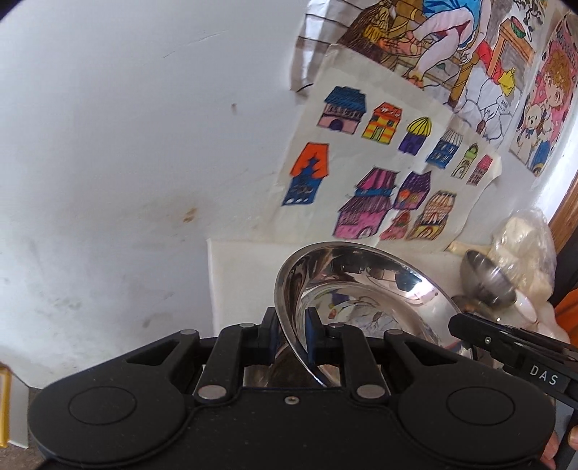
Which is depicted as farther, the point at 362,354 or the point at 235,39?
the point at 235,39

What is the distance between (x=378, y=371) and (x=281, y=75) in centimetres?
23.6

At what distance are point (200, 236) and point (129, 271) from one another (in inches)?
4.42

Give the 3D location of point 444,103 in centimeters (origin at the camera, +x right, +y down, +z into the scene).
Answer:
(18.8, -18.1, 25.9)

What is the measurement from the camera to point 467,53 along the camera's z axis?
8.33 inches

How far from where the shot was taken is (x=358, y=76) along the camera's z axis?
0.220 meters

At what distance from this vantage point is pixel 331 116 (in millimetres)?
245

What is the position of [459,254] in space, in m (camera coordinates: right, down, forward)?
(0.330, 0.009, 0.460)

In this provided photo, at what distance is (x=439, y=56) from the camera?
0.212 m

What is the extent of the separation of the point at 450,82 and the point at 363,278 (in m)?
0.266

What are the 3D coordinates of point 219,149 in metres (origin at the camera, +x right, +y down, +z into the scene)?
(-0.069, -0.095, 0.240)

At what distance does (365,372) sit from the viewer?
0.225 ft

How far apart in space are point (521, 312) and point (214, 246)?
541mm

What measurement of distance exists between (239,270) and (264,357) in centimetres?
19.1

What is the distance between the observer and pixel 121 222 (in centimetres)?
25.5

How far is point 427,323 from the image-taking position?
0.626ft

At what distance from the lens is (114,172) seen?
217mm

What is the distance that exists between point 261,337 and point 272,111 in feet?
0.672

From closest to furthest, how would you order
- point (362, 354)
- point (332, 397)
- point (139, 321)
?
1. point (332, 397)
2. point (362, 354)
3. point (139, 321)

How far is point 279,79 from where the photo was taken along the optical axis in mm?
208

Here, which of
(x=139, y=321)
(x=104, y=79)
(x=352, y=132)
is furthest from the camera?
(x=139, y=321)

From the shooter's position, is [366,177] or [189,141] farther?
[366,177]

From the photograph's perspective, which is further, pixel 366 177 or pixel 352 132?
pixel 366 177
